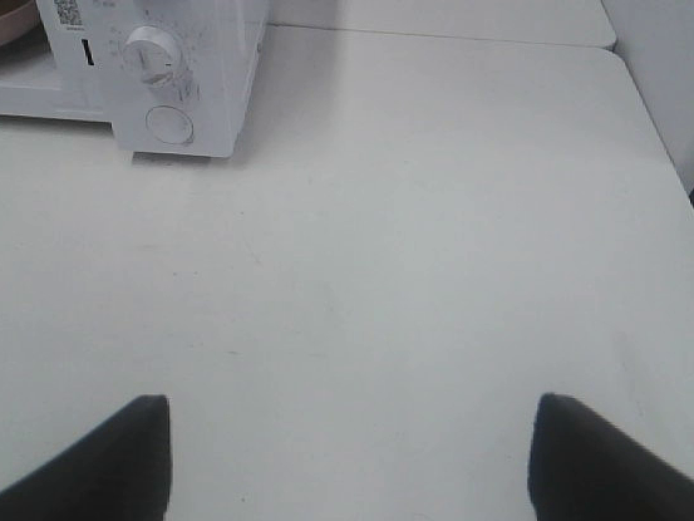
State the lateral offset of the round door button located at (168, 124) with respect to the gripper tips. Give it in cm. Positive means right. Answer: -13.5
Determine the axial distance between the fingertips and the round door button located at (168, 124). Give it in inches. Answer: 15.8
